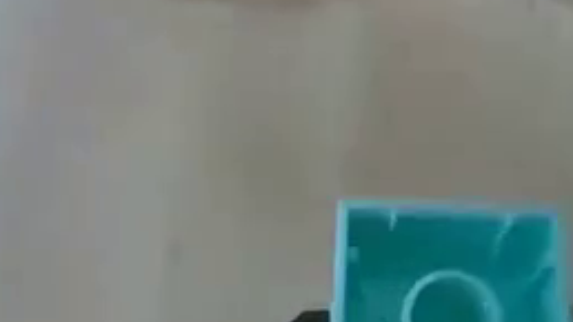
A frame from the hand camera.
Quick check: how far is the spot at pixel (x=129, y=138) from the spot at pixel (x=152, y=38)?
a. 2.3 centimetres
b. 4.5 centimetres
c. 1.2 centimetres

a. 2.3 centimetres

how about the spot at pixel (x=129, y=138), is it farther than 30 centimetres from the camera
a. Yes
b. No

b. No

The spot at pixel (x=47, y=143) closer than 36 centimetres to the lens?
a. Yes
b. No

a. Yes

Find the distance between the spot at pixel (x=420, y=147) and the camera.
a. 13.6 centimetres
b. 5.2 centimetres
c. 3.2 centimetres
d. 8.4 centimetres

a. 13.6 centimetres

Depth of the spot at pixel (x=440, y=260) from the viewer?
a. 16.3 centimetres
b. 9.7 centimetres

b. 9.7 centimetres

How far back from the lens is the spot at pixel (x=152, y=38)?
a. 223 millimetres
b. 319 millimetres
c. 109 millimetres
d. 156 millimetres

d. 156 millimetres

